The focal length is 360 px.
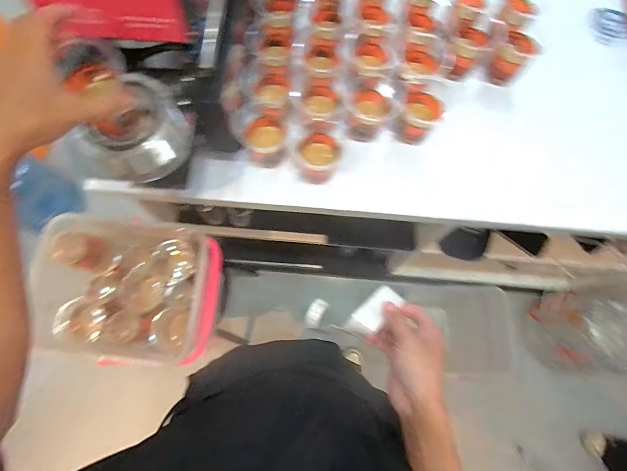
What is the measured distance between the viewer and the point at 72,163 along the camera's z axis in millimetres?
1407

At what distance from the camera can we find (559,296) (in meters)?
1.230

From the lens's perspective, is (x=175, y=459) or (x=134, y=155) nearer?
(x=175, y=459)

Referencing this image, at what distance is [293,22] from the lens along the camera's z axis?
2.390 ft

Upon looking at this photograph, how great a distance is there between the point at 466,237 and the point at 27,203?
155.6cm

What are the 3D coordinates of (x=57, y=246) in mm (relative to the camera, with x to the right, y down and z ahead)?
(-489, 21, 687)

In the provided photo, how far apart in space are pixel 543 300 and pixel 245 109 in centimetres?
120.5

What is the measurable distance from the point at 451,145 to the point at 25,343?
75.3 cm

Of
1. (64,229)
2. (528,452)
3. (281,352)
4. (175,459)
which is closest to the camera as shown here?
(175,459)

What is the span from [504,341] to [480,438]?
46.7 centimetres

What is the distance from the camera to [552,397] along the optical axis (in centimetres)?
132.7

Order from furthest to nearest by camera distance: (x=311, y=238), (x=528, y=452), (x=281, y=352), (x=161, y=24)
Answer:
(x=528, y=452), (x=311, y=238), (x=281, y=352), (x=161, y=24)

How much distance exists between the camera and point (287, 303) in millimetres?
1453

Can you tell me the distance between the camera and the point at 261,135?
658 millimetres

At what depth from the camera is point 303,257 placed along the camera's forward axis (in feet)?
4.634

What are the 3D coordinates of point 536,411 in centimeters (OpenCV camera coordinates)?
(80.6, 63.8, 133.6)

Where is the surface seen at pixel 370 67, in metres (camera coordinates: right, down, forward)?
(0.108, -0.317, 0.687)

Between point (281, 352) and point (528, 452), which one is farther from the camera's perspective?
point (528, 452)

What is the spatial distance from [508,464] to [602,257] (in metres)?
0.847

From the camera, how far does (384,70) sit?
685 millimetres

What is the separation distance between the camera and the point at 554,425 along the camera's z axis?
137.5 centimetres

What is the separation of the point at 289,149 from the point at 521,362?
4.095 ft

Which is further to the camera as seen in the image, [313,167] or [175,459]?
[313,167]
